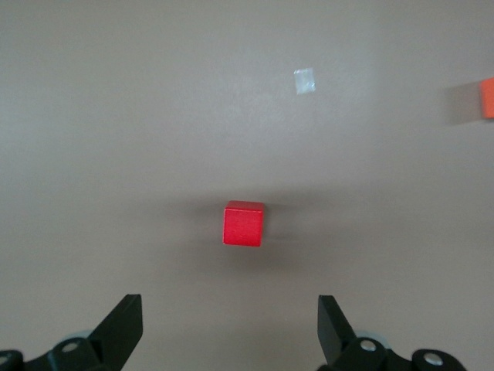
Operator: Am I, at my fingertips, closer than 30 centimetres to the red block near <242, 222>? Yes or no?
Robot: Yes
